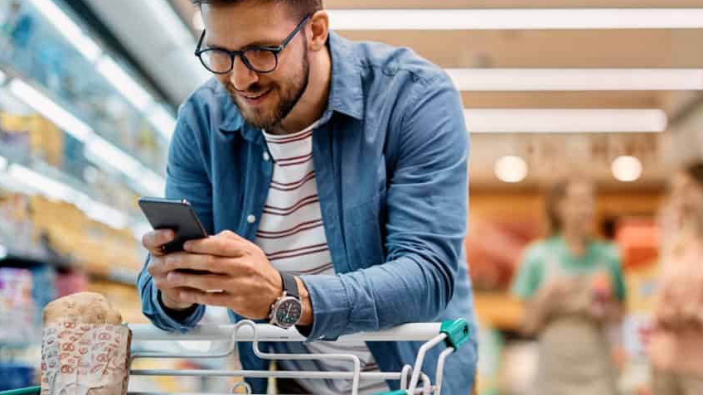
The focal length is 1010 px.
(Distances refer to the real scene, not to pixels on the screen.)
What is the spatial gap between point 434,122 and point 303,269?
1.18ft

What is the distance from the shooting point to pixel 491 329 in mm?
7716

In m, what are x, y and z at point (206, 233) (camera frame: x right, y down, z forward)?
(-0.20, 0.05, 1.38)

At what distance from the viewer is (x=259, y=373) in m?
1.50

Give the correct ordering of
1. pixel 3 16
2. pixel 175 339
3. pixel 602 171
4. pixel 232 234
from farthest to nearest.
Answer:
pixel 602 171
pixel 3 16
pixel 175 339
pixel 232 234

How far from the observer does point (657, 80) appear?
10.2 metres

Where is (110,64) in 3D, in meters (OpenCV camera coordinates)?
(-1.20, -0.67, 5.06)

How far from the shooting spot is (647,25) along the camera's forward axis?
8524 millimetres

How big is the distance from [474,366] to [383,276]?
0.43 m

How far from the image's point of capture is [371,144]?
5.74 feet

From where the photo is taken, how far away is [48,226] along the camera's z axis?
432 centimetres

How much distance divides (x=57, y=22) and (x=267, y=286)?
3.28 m

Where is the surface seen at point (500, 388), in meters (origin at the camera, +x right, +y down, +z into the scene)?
(1.65, 2.13, 11.14)

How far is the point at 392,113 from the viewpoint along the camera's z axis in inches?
69.9

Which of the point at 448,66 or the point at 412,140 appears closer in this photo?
the point at 412,140

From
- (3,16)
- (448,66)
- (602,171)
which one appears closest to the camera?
(3,16)

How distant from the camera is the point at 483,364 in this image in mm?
6981

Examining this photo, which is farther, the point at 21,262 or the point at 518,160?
the point at 518,160

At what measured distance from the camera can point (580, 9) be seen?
838 cm

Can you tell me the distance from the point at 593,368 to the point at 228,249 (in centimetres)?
339

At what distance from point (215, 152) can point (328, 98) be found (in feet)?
0.75

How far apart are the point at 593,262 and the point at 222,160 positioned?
315 centimetres
